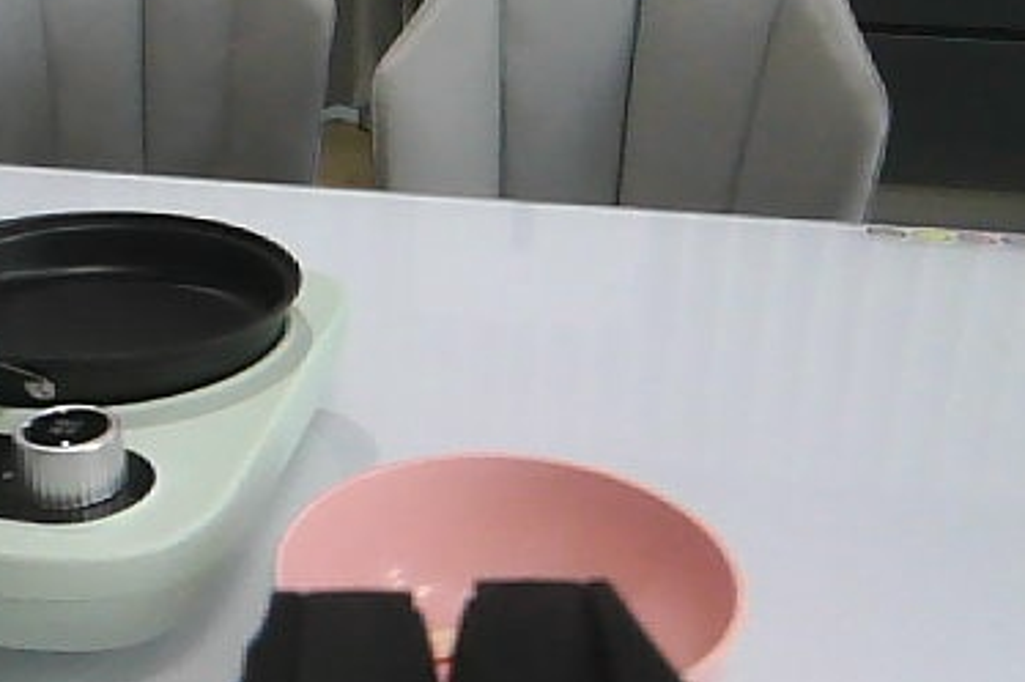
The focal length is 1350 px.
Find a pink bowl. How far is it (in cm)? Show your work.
Location: (434, 527)
Edge pixels: (281, 551), (735, 571)
Span in the image = √((735 − 281)² + (571 − 551)²) = 454 px
Real span ≈ 13.1 cm
Depth = focal length × real span / span in the image = 1350 × 13.1 / 454 = 39.0 cm
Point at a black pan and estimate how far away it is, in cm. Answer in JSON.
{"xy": [94, 308], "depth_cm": 55.9}
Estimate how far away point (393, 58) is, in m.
1.289
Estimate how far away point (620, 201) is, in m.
1.358
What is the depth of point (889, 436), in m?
0.605
